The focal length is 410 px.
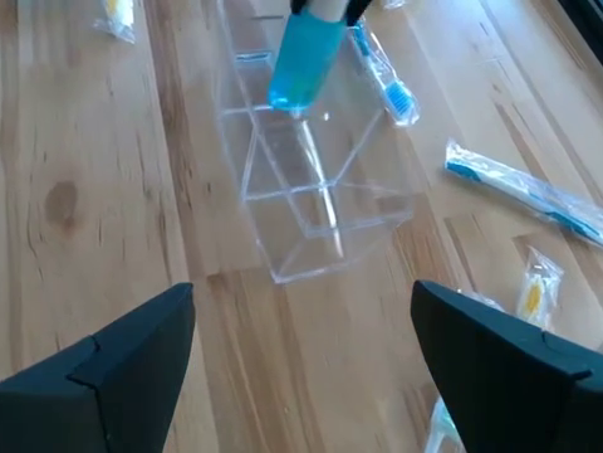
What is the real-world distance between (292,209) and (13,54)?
0.22m

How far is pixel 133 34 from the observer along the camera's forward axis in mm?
290

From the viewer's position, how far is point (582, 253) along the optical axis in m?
0.30

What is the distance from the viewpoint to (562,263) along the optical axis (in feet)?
0.97

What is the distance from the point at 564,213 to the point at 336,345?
0.20m

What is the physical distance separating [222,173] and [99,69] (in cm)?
11.6

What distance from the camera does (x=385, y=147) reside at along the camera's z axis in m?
0.30

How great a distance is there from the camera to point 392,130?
0.31 m

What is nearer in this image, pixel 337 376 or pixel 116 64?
pixel 337 376

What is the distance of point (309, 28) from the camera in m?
0.20

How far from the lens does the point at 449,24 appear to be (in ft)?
1.23

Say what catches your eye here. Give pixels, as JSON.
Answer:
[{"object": "clear container", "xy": [294, 189]}]

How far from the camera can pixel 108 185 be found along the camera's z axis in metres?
0.24

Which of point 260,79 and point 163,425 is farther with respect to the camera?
point 260,79

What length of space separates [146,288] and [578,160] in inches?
13.55

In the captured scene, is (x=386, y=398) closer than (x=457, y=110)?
Yes

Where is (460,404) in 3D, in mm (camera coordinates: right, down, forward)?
(33, 37, 87)

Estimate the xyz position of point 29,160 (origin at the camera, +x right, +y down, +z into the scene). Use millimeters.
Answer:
(-166, -40, 235)
